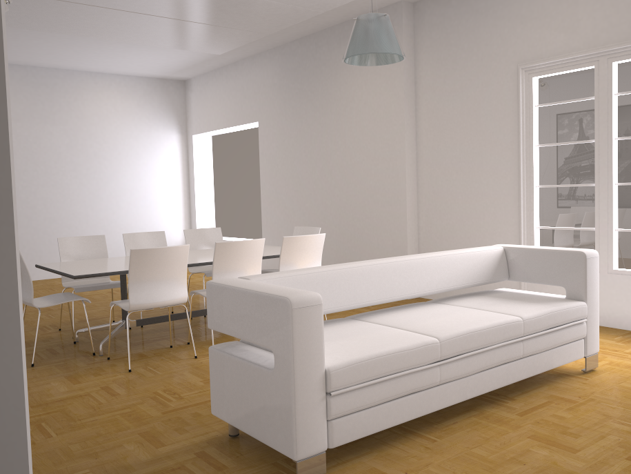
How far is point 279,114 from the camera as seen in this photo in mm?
9184

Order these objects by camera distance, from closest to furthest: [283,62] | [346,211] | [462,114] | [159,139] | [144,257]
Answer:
[144,257] < [462,114] < [346,211] < [283,62] < [159,139]

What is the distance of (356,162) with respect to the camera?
787cm

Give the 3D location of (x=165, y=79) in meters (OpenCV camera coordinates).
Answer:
(-2.79, -2.92, 11.39)

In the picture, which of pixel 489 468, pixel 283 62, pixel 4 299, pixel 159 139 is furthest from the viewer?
pixel 159 139

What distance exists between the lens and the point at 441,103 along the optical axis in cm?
692

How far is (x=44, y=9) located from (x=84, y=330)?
11.3 ft

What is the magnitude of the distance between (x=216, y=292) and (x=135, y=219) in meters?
8.47

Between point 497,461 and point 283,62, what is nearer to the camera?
point 497,461

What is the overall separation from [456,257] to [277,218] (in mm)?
5394

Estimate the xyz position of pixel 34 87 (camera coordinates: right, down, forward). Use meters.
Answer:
(-4.59, -2.43, 10.05)

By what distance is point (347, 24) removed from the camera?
7.83 m

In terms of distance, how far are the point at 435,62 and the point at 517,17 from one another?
43.9 inches

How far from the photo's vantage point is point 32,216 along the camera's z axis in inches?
398

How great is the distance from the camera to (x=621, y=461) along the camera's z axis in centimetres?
286

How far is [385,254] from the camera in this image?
298 inches

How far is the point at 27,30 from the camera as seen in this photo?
312 inches

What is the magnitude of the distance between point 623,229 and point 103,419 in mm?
4518

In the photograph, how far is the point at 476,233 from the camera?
6.64 meters

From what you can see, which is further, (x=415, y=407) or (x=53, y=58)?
(x=53, y=58)

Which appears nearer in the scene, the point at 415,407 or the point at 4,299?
the point at 4,299

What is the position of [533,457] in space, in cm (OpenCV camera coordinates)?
(105, 106, 294)

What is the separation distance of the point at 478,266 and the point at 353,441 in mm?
1764
